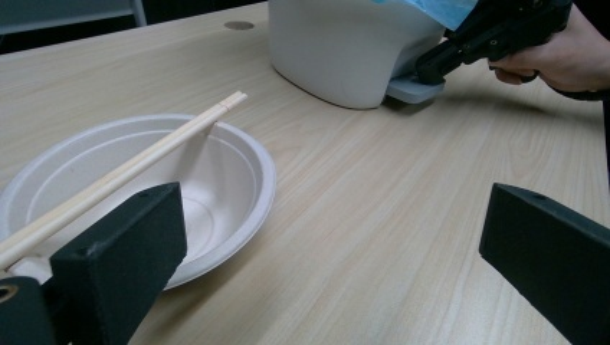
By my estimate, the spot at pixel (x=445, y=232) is 21.7 cm from the camera.
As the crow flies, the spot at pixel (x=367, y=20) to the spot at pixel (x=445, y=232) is 18.7 cm.
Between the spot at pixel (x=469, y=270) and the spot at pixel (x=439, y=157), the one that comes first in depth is the spot at pixel (x=469, y=270).
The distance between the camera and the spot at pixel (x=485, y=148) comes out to 30.2 cm.
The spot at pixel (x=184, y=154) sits 21.6 cm from the camera.
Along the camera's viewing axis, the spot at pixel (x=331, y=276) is 18.4 cm out.
